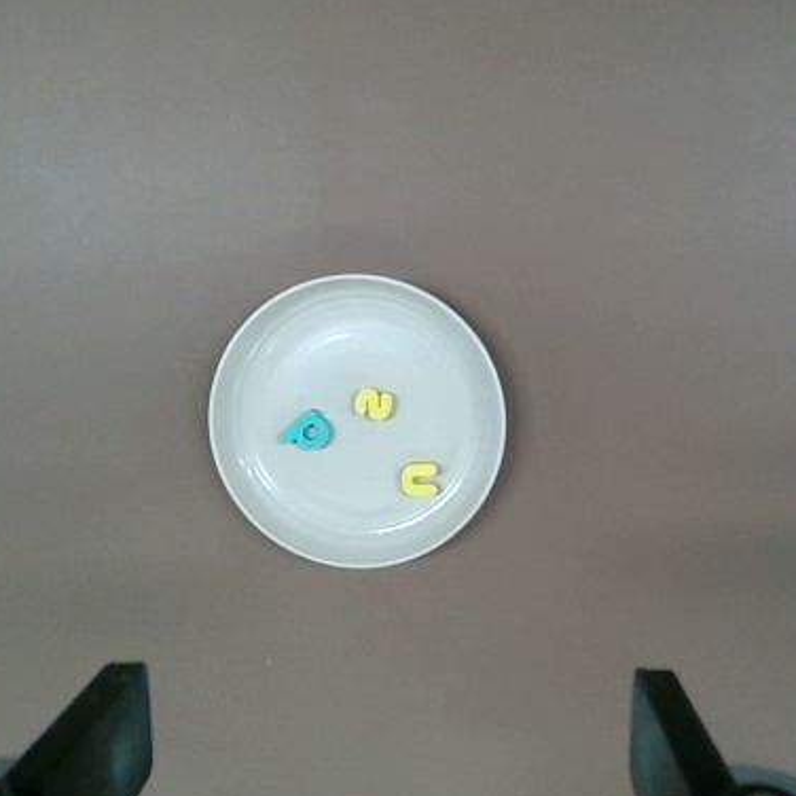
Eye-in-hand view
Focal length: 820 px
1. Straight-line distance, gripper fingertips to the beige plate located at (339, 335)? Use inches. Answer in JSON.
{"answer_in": 16.2}
